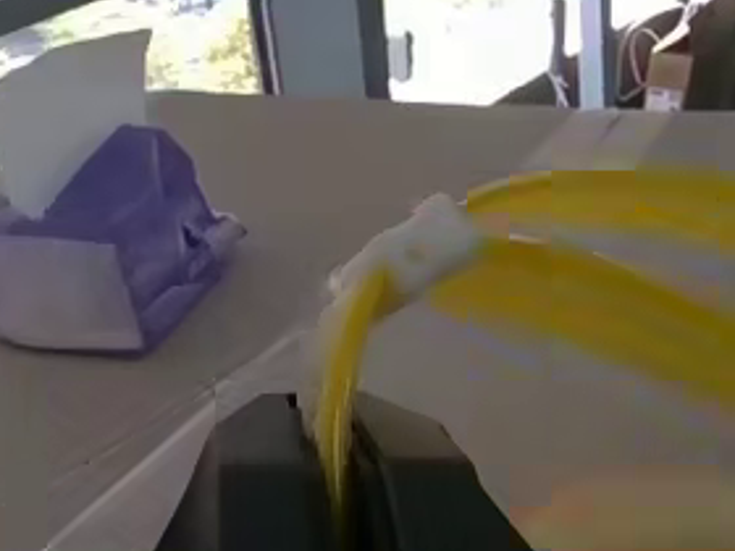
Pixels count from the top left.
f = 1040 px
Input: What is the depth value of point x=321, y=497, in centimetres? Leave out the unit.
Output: 8
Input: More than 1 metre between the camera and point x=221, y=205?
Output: Nope.
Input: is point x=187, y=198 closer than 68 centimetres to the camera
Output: Yep.
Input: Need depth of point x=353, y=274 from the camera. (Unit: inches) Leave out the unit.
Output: 4
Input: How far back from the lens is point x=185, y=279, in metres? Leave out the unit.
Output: 0.48
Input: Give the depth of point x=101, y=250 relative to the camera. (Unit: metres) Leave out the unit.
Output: 0.44
